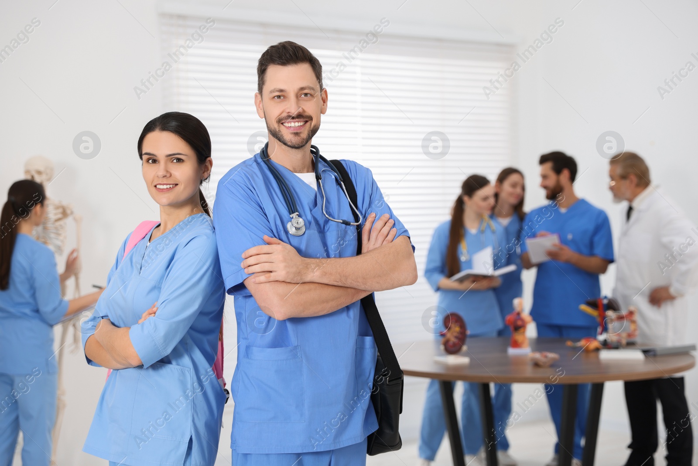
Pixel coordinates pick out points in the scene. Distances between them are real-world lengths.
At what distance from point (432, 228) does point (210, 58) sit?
6.35 ft

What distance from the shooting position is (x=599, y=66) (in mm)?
4164

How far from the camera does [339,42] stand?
153 inches

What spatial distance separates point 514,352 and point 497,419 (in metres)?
1.09

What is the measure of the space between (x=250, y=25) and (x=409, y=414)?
285cm

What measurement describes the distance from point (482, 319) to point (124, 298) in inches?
90.6

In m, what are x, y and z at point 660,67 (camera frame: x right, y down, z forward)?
(2.09, -1.11, 3.79)

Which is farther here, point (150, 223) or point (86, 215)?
point (86, 215)

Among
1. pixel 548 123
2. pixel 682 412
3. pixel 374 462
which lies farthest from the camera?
pixel 548 123

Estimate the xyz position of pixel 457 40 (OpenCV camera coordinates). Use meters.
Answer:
(0.83, -1.47, 4.32)

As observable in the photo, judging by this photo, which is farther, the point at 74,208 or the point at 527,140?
the point at 527,140

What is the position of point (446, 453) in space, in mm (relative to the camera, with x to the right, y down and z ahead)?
(642, 1442, 3699)

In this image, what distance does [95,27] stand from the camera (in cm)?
331

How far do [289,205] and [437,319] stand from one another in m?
2.31

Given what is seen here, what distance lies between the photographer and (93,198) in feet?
10.7

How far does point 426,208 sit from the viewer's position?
13.6 ft

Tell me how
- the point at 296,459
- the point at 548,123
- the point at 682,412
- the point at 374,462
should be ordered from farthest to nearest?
the point at 548,123
the point at 374,462
the point at 682,412
the point at 296,459

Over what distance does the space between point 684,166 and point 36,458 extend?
13.2 ft

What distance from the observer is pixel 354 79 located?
155 inches

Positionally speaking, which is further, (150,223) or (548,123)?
(548,123)

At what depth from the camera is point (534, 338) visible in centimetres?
302

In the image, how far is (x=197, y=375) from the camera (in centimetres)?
135

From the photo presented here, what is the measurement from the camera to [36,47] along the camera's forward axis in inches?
126
